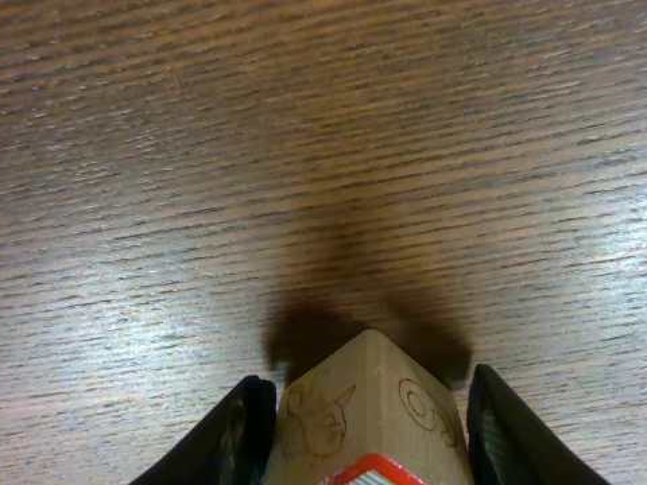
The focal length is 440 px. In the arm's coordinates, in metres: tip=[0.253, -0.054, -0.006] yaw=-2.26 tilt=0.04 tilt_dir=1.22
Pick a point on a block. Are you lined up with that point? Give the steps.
Block: at (370, 422)
Spot straight below the gripper: (353, 377)
Offset right in the image ~ 0.004 m
Offset up in the image ~ 0.014 m (as if seen from straight overhead; perspective puts the point's pixel below the landing spot)
Image right, in the arm's axes = (cos(yaw), sin(yaw)) = (cos(-2.26), sin(-2.26)) = (-0.636, -0.772)
Image up, in the arm's axes = (-sin(yaw), cos(yaw)) = (0.772, -0.636)
Move = offset right * image right + offset up * image up = 0.004 * (-0.636, -0.772) + 0.014 * (0.772, -0.636) = (0.008, -0.012) m
Goal = tip + move = (0.253, -0.054) + (0.008, -0.012) = (0.261, -0.066) m
Distance to move = sqrt(0.008**2 + (-0.012)**2) = 0.014 m
Lined up (within 0.02 m)? 0.014 < 0.02, so yes
